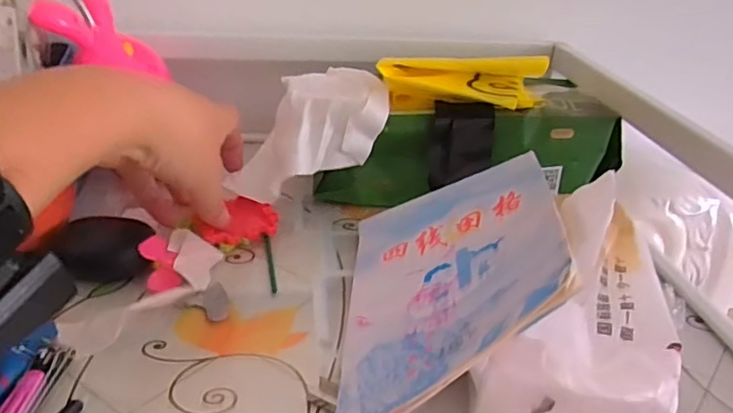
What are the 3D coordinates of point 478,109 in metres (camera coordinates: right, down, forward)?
(0.080, -0.070, 0.419)

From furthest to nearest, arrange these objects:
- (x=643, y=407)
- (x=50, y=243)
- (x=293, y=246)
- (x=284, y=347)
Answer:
(x=293, y=246) → (x=50, y=243) → (x=284, y=347) → (x=643, y=407)

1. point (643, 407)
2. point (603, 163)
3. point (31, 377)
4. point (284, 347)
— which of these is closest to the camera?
point (643, 407)

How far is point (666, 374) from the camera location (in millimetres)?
250

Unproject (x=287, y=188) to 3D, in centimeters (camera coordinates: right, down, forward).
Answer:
(-6.3, -1.4, 46.5)

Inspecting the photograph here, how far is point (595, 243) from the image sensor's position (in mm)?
301

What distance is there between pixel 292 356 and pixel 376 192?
0.17 metres

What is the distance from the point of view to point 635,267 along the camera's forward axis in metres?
0.31

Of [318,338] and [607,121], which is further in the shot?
[607,121]

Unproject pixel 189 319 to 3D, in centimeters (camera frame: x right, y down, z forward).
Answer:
(-10.1, 6.5, 33.4)

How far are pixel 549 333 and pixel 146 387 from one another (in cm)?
19.5

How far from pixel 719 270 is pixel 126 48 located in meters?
0.58

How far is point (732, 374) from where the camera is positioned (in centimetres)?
31.6

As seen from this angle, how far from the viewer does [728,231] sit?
1.879 feet

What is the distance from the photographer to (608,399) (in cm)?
24.1

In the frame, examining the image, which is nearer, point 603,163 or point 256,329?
point 256,329

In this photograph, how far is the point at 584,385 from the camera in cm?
24.4

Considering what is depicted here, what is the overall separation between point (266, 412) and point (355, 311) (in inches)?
3.09

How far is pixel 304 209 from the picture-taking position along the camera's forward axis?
44.4 centimetres

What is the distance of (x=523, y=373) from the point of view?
0.25 meters

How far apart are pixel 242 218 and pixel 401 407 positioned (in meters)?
0.21
